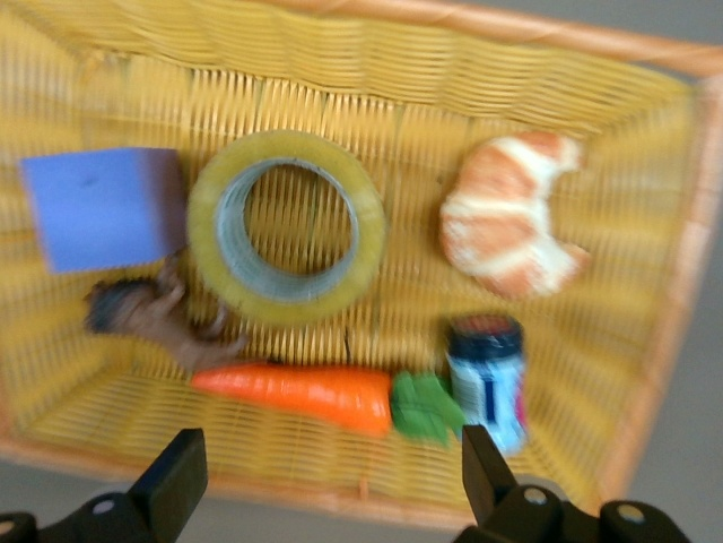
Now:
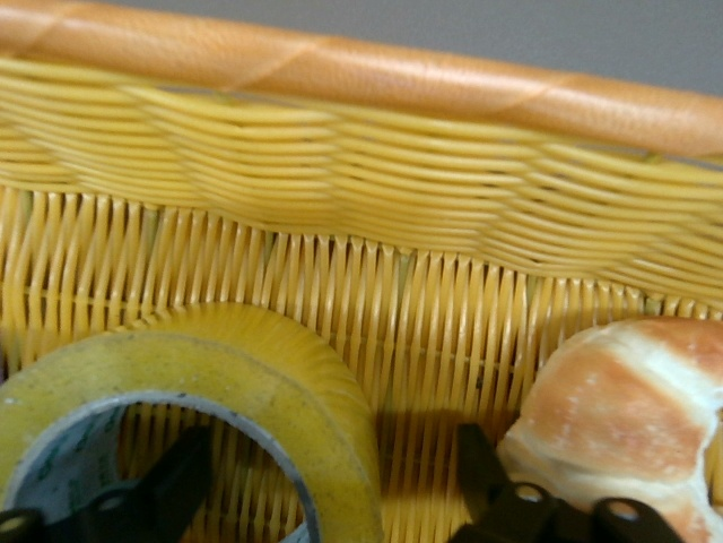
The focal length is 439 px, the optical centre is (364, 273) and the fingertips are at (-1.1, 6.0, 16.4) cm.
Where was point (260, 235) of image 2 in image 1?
[319, 94]
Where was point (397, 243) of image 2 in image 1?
[395, 98]
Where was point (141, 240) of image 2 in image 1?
[253, 98]
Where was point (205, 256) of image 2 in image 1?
[289, 107]
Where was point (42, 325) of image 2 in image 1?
[200, 147]
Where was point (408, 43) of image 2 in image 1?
out of view
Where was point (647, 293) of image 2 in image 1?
[531, 126]
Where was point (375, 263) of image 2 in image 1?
[383, 110]
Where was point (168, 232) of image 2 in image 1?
[268, 93]
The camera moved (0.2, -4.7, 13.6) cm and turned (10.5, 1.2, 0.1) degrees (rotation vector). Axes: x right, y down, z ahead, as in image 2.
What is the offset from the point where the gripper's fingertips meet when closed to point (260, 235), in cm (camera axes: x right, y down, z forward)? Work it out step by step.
Same point in image 1: (319, 94)
Lens distortion: small
Without the rotation = (319, 94) rotated by (-10.5, -1.2, -0.1) degrees = (312, 182)
Shift in y = 182 - 235 = -53 px
Pixels from centre = 182 - 273 = -91 px
Depth = (focal length * move down - pixels from centre * move ahead) / shift = (439 * (-4.7) - (-91) * 13.6) / (-53) = (-2063.3 - (-1237.6)) / (-53) = -825.7 / (-53) = 15.6 cm
Right of the camera = (x - centre x) * depth / focal length = (260 - 364) * 15.6 / 439 = -3.7 cm
Down from the camera = (y - centre y) * depth / focal length = (235 - 273) * 15.6 / 439 = -1.4 cm
Offset = (right, down, depth) - fingertips = (-3.7, -1.4, 15.6) - (-1.1, 6.0, 16.4) = (-2.6, -7.4, -0.8) cm
Between the fingers? no
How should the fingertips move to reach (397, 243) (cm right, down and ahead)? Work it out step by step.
Same point in image 1: (395, 98)
Lens distortion: small
Without the rotation = (395, 98) rotated by (-10.5, -1.2, -0.1) degrees = (384, 186)
Shift in y = 186 - 243 = -57 px
Pixels from centre = 186 - 273 = -87 px
Depth = (focal length * move down - pixels from centre * move ahead) / shift = (439 * (-4.7) - (-87) * 13.6) / (-57) = (-2063.3 - (-1183.2)) / (-57) = -880.1 / (-57) = 15.4 cm
Right of the camera = (x - centre x) * depth / focal length = (397 - 364) * 15.4 / 439 = 1.2 cm
Down from the camera = (y - centre y) * depth / focal length = (243 - 273) * 15.4 / 439 = -1.1 cm
Offset = (right, down, depth) - fingertips = (1.2, -1.1, 15.4) - (-1.1, 6.0, 16.4) = (2.3, -7.1, -1.0) cm
Between the fingers? no
